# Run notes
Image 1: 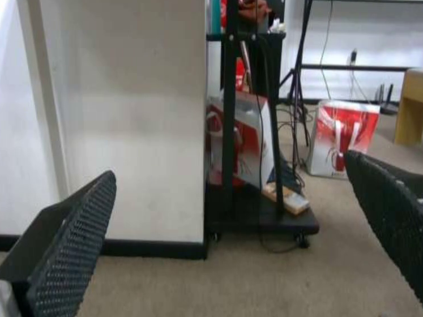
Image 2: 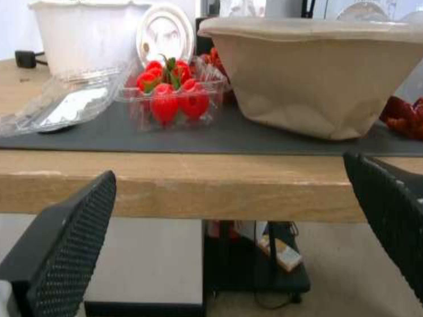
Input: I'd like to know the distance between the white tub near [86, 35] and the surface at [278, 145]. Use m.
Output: 0.323 metres
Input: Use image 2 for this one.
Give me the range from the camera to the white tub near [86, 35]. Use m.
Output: 0.394 metres
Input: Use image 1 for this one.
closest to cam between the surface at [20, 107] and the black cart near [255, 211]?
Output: The surface at [20, 107]
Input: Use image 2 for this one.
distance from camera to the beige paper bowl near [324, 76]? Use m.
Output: 0.180 metres
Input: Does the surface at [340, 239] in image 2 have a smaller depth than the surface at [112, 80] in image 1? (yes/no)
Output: No
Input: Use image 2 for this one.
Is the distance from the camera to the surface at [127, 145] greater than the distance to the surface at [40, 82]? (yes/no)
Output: No
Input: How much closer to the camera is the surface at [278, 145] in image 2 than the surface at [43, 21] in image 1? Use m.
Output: 0.534 metres
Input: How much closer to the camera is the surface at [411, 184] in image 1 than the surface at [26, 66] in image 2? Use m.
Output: 0.468 metres
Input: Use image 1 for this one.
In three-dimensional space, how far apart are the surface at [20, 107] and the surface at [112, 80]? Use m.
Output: 0.297 metres
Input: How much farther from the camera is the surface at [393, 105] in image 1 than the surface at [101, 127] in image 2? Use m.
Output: 2.616 metres
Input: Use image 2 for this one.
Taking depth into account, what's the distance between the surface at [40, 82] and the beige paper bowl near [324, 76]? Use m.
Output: 0.434 metres
